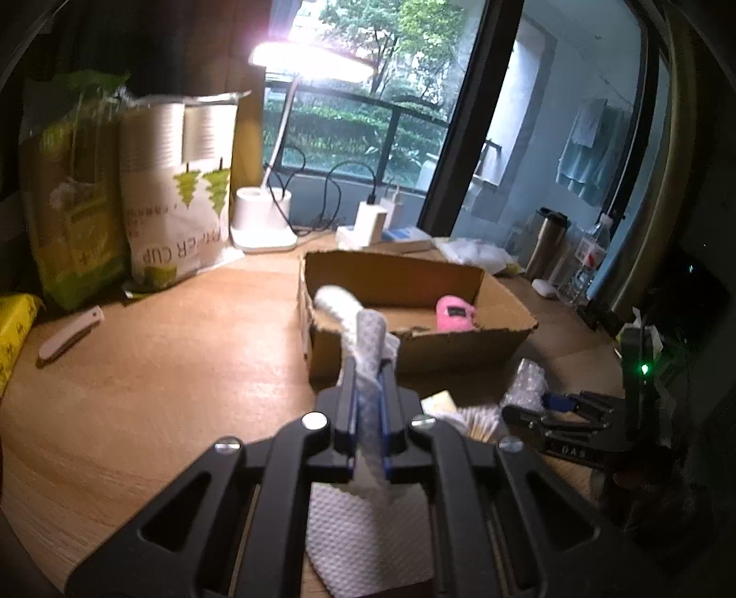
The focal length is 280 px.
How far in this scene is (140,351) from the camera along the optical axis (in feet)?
0.663

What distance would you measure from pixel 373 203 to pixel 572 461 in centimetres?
43.6

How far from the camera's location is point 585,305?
55.2 cm

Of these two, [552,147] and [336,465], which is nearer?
[336,465]

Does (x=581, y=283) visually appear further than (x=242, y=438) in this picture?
Yes

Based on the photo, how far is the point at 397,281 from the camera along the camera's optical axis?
354mm

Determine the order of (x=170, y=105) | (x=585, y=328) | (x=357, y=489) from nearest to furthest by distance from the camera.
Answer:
(x=357, y=489)
(x=170, y=105)
(x=585, y=328)

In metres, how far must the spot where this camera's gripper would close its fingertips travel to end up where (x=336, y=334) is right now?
0.080

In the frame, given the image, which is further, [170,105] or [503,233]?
[503,233]

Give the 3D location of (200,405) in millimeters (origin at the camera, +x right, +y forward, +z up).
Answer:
(-134, 188, -88)

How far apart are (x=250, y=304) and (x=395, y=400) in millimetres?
258

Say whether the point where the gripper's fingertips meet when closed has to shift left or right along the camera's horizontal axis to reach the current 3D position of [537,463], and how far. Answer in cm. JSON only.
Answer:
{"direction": "right", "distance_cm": 4.5}

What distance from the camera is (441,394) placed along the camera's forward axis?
0.687 feet

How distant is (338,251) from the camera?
12.28 inches

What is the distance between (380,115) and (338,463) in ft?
2.134

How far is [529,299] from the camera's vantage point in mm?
499

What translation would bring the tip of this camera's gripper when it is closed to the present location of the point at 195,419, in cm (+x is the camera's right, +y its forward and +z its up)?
(-13.3, 4.6, -6.2)

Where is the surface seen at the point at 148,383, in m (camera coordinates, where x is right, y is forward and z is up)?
(-0.187, 0.181, -0.075)

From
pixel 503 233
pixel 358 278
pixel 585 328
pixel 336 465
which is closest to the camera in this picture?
pixel 336 465

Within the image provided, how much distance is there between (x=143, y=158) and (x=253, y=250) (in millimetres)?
220

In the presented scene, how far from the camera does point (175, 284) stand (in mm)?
290

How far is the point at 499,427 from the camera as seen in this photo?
208 millimetres

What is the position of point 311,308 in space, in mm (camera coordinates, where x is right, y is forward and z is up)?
(-43, 221, -10)

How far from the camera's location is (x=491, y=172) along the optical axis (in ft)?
7.048

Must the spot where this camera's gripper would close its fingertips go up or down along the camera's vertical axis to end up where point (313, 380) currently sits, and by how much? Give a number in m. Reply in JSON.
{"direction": "down", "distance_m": 0.042}

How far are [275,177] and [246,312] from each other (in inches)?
11.77

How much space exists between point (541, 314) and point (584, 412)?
0.291m
